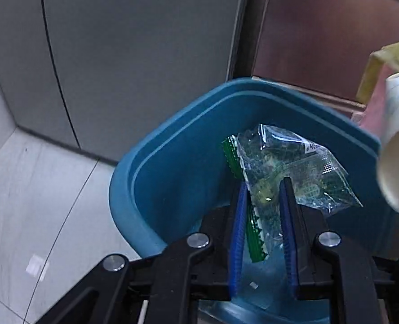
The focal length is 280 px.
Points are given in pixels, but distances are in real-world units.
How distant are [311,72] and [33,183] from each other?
1037mm

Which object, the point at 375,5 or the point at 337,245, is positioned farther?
the point at 375,5

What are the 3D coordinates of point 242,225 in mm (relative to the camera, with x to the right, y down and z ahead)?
(15, 24, 101)

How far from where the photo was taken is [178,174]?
0.253m

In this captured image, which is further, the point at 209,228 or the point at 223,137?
the point at 223,137

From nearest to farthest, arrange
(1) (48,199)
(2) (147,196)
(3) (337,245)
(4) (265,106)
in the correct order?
(3) (337,245), (2) (147,196), (4) (265,106), (1) (48,199)

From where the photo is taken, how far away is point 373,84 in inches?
15.81

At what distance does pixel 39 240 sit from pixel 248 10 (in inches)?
37.35

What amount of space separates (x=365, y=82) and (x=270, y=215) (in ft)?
1.428

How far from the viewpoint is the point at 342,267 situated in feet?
0.210

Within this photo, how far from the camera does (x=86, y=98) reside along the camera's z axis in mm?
765

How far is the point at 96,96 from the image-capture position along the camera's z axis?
0.739 metres

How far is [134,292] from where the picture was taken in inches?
2.97

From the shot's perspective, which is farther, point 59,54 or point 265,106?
point 59,54

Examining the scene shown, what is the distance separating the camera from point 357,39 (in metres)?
0.497

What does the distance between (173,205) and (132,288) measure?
0.661 ft

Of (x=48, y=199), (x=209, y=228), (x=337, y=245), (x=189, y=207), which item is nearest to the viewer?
(x=337, y=245)

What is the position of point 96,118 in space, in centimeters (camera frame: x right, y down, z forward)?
(-32.8, -12.2, 81.8)

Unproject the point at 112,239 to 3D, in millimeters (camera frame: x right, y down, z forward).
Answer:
(-286, 252, 847)

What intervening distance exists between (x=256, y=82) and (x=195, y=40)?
32.4cm

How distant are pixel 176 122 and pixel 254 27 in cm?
46.8

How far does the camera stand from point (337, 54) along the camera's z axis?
54.5 centimetres

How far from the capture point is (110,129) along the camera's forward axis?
839mm
